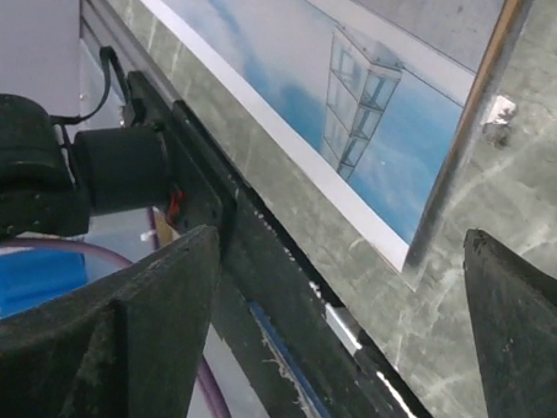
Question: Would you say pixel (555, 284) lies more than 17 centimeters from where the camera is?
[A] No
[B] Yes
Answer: [A] No

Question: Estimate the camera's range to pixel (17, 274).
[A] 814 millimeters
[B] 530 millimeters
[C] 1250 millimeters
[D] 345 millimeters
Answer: [A] 814 millimeters

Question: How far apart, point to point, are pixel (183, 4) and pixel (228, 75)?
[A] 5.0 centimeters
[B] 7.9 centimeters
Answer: [B] 7.9 centimeters

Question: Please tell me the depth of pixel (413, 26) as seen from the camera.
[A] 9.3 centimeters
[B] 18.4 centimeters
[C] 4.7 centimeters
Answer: [B] 18.4 centimeters

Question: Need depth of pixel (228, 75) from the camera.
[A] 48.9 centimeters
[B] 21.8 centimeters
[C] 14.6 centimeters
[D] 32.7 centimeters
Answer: [D] 32.7 centimeters

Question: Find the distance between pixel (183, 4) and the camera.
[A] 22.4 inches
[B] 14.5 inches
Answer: [B] 14.5 inches

